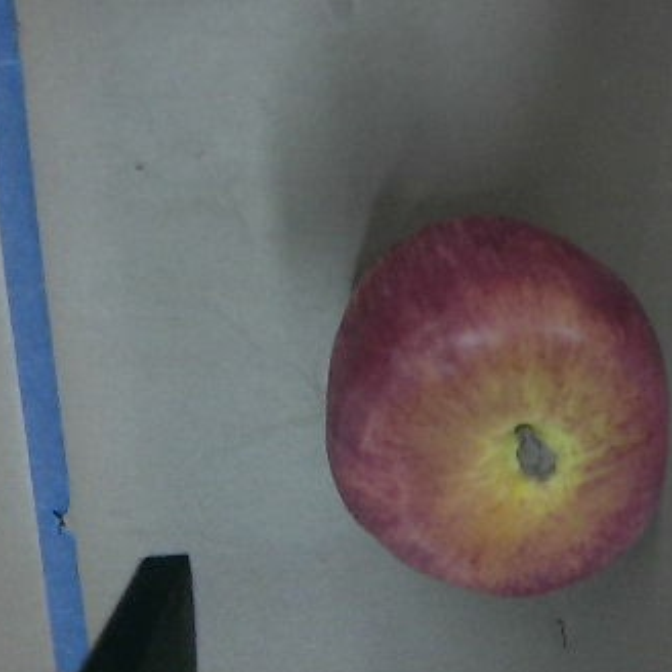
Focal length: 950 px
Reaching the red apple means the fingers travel 0.5 centimetres to the right, 1.6 centimetres up and 2.5 centimetres forward.
